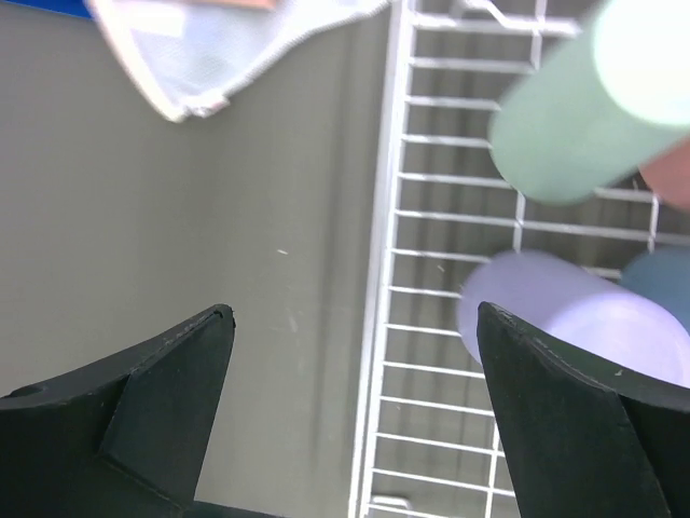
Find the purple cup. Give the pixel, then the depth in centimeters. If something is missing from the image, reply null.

(562, 318), 15.9 centimetres

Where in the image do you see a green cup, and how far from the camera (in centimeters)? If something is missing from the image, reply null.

(571, 130), 18.6 centimetres

